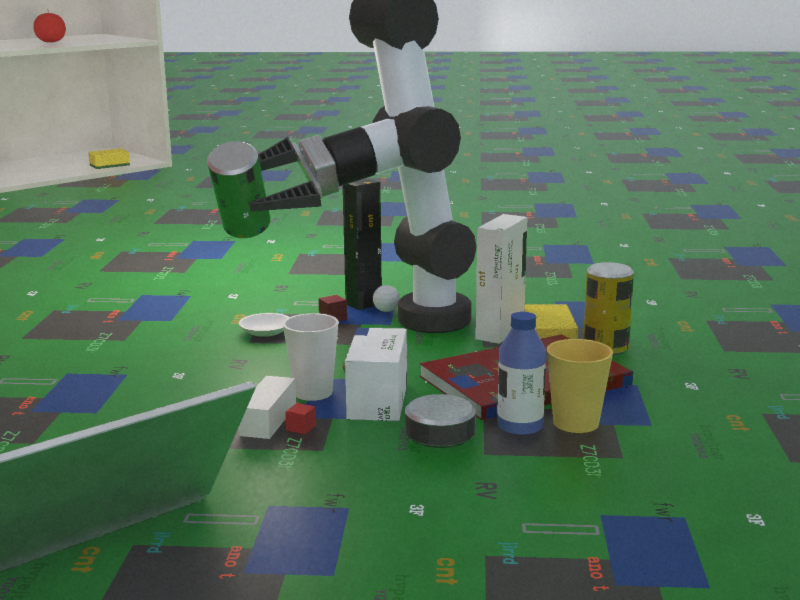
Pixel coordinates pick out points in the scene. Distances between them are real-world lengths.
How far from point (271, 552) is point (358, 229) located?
29.06 inches

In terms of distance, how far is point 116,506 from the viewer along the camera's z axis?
1.045m

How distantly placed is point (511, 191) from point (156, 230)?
2.762 feet

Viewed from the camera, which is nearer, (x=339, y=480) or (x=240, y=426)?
(x=339, y=480)

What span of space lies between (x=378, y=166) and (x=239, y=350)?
346 millimetres

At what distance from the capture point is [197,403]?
3.200ft

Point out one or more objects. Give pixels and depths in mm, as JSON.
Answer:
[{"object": "can", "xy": [609, 305], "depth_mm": 1505}, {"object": "cup", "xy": [311, 353], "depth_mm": 1361}]

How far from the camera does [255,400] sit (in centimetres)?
129.8

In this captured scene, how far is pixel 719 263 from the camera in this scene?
196.4 cm

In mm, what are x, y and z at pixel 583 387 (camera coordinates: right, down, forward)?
(217, 104, 1266)

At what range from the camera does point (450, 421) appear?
1247 mm

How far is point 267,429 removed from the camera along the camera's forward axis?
1.280 metres

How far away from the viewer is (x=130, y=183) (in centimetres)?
265.7

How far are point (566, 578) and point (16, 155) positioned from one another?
2.330 m

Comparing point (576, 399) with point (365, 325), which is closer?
point (576, 399)

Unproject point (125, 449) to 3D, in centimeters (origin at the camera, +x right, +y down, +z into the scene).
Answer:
(-24.8, 13.5, 96.6)

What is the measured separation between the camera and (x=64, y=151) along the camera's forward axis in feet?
9.769

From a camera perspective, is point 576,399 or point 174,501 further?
point 576,399
